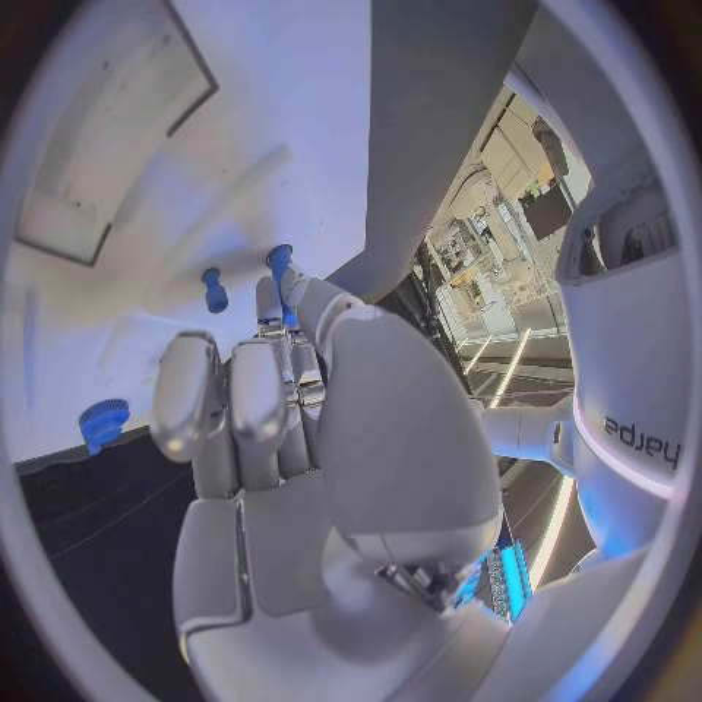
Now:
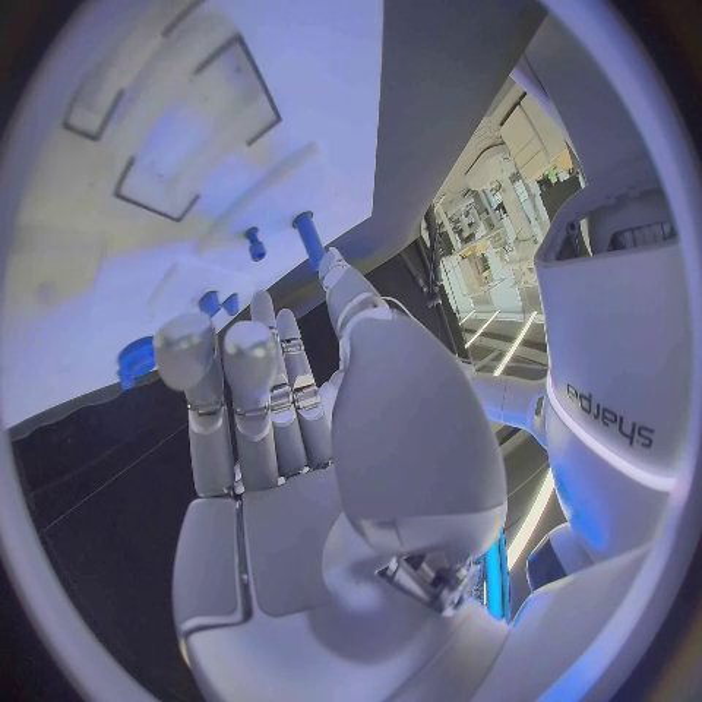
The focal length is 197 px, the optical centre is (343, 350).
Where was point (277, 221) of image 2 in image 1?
[244, 259]
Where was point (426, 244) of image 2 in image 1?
[419, 279]
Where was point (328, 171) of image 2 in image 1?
[308, 190]
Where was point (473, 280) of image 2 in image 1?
[465, 307]
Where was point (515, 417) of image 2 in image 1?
[533, 449]
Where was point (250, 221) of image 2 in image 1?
[209, 260]
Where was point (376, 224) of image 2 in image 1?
[369, 258]
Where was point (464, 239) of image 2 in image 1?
[453, 268]
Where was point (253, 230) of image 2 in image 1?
[212, 272]
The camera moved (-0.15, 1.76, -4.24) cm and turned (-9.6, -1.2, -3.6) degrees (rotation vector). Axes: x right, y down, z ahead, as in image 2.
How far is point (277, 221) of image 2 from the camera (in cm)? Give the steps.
In image 1: (244, 259)
Lens distortion: too large to triangulate
Depth ≈ 15.0 cm
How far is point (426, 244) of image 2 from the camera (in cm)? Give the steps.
In image 1: (419, 279)
Lens distortion: too large to triangulate
Depth ≈ 70.0 cm
